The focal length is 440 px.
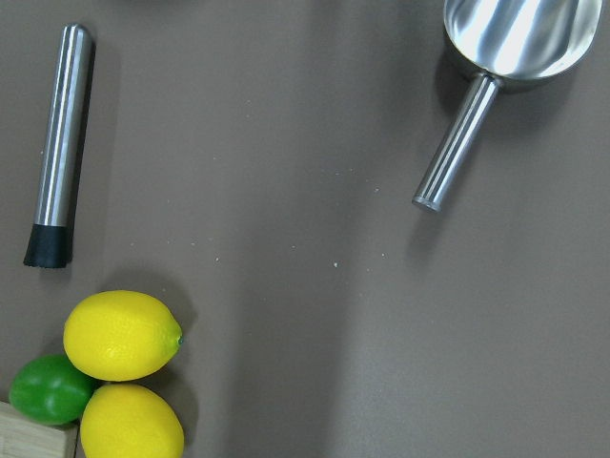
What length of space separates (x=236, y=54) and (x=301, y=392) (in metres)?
0.28

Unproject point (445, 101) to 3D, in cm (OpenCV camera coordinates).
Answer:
(10.5, -9.4, 33.0)

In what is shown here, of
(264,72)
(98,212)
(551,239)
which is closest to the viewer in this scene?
(551,239)

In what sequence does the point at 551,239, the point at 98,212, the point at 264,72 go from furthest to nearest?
the point at 98,212
the point at 264,72
the point at 551,239

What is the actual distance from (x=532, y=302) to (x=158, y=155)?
315mm

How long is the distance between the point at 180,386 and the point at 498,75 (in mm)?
332

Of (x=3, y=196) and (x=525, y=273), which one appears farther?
(x=3, y=196)

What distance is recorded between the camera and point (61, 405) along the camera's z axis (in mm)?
338

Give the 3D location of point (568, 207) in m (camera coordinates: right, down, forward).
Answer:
(0.187, -0.014, 0.314)

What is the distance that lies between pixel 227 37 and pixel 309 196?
0.15 metres

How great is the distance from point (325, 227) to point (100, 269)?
0.20 m

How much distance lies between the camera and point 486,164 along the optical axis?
0.33m

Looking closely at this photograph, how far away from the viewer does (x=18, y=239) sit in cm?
39.5

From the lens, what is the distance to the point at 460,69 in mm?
297

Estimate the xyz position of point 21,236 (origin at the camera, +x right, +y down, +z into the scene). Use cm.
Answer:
(-25.6, 0.8, 39.5)

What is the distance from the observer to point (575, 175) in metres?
0.31

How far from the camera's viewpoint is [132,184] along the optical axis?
1.234 ft

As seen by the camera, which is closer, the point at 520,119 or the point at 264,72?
the point at 520,119

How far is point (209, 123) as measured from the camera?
36.4 cm

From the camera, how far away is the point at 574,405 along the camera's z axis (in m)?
0.31

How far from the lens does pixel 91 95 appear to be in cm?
38.5

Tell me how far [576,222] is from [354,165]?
0.537ft

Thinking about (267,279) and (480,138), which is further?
(267,279)
